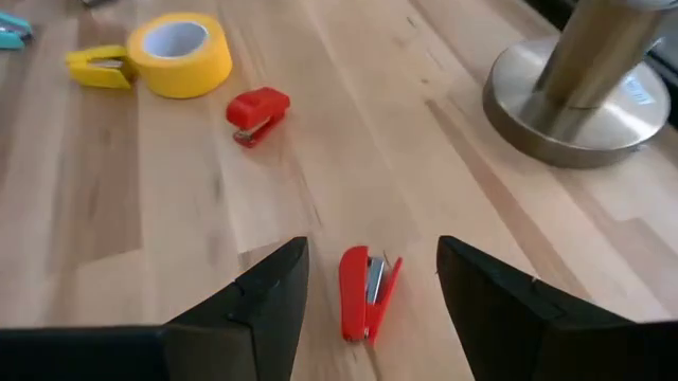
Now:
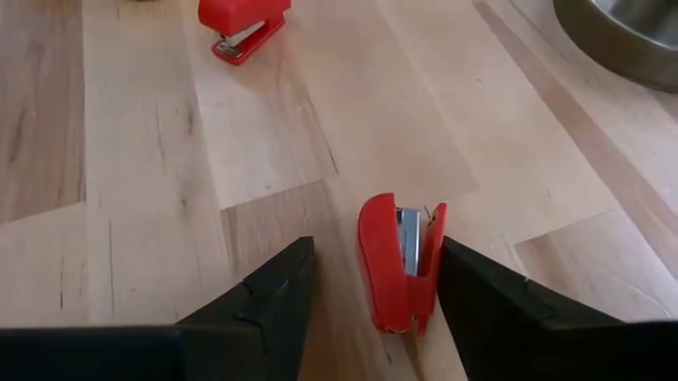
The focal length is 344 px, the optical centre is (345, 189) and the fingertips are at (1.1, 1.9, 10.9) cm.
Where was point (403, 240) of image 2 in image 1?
[369, 279]
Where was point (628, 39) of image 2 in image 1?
[530, 135]
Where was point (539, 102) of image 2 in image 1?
[468, 174]
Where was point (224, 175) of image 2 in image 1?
[241, 228]
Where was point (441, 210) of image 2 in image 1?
[398, 262]
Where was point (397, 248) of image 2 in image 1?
[364, 283]
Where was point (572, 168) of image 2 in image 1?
[491, 227]
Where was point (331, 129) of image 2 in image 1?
[317, 195]
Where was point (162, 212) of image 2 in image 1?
[197, 256]
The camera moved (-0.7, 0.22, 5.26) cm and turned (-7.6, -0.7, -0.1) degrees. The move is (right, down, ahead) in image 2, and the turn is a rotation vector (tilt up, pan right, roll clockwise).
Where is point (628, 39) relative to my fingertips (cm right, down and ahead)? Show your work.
Same point in image 1: (530, 135)
Lens distortion: small
Without the rotation = (530, 135) rotated by (7.6, 0.7, 0.1) degrees = (541, 87)
Parallax in x = 541 - 628 = -87 px
Pixels from centre = 541 - 345 = 196 px
Depth = (focal length * move right - pixels from centre * move ahead) / parallax = (344 * (-0.7) - 196 * 5.26) / (-87) = (-240.8 - 1030.96) / (-87) = -1271.76 / (-87) = 14.6 cm
Right of the camera ~ 12.2 cm
Down from the camera ~ -6.5 cm
Offset = (right, down, depth) - fingertips = (12.2, -6.5, 14.6) - (1.1, 1.9, 10.9) = (11.1, -8.4, 3.7) cm
If I closed now, would that point be between the fingertips? no
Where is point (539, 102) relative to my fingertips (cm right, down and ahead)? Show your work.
Same point in image 1: (468, 174)
Lens distortion: small
Without the rotation = (468, 174) rotated by (7.6, 0.7, 0.1) degrees = (475, 128)
Parallax in x = 475 - 539 = -64 px
Pixels from centre = 475 - 345 = 130 px
Depth = (focal length * move right - pixels from centre * move ahead) / parallax = (344 * (-0.7) - 130 * 5.26) / (-64) = (-240.8 - 683.8) / (-64) = -924.6 / (-64) = 14.4 cm
Right of the camera = (x - centre x) * depth / focal length = (539 - 345) * 14.4 / 344 = 8.1 cm
Down from the camera = (y - centre y) * depth / focal length = (102 - 189) * 14.4 / 344 = -3.6 cm
Offset = (right, down, depth) - fingertips = (8.1, -3.6, 14.4) - (1.1, 1.9, 10.9) = (7.0, -5.5, 3.5) cm
If I closed now, would that point be between the fingertips? no
